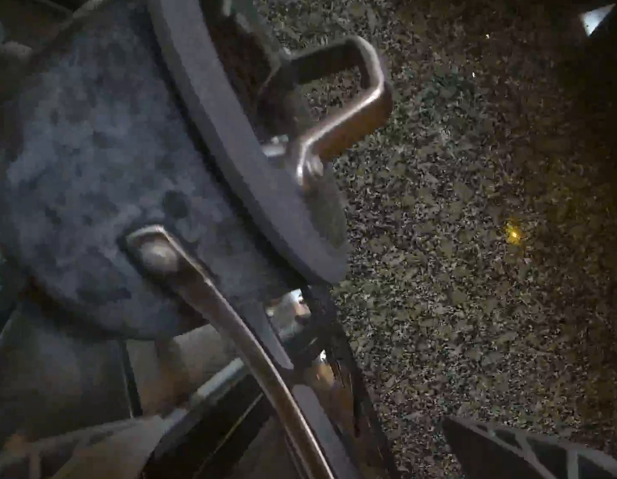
The spot at pixel (528,291) lies at roughly 54 cm from the camera.
Checking the spot at pixel (371,228) against the spot at pixel (194,85), the one with less depth is the spot at pixel (194,85).
Ranking the spot at pixel (227,134) and the spot at pixel (426,363) by depth, the farther comes out as the spot at pixel (426,363).
The photo places the spot at pixel (20,399) at a depth of 13 cm.
The camera sees the spot at pixel (140,177) at a depth of 12 cm.
